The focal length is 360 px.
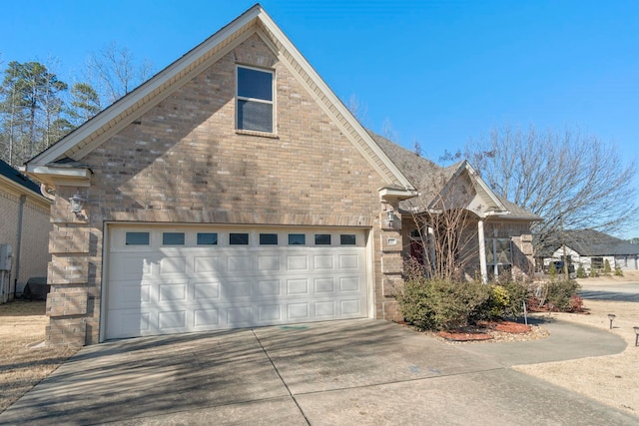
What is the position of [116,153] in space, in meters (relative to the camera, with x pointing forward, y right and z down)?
(7.71, -4.34, -1.28)

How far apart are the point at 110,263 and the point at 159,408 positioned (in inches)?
174

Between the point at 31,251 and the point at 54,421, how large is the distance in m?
16.1

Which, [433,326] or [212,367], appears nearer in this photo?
[212,367]

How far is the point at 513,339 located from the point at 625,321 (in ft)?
17.5

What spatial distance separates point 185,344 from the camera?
23.6 feet

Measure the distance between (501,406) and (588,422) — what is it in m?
0.85

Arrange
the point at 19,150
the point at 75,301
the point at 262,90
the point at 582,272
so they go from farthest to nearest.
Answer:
the point at 582,272 > the point at 19,150 > the point at 262,90 > the point at 75,301

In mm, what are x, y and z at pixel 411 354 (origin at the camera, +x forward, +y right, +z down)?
(6523, 1670, 2563)

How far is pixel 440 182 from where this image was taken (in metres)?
11.0

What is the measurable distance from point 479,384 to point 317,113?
7114mm

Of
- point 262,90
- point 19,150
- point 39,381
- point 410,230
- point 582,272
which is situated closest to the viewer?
point 39,381

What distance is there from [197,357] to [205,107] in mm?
5485

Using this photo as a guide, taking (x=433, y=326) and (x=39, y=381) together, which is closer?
(x=39, y=381)

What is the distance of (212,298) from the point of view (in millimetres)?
8328

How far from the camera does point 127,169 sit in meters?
7.74

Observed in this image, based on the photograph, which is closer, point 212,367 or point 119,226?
point 212,367

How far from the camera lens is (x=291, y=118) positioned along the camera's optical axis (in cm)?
924

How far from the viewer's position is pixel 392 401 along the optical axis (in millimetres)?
4480

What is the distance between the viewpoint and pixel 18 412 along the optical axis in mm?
4266

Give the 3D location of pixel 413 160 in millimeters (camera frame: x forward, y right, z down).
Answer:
(15891, 4155, -2330)

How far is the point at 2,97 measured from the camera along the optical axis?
1000 inches

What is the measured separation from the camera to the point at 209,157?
27.3 ft
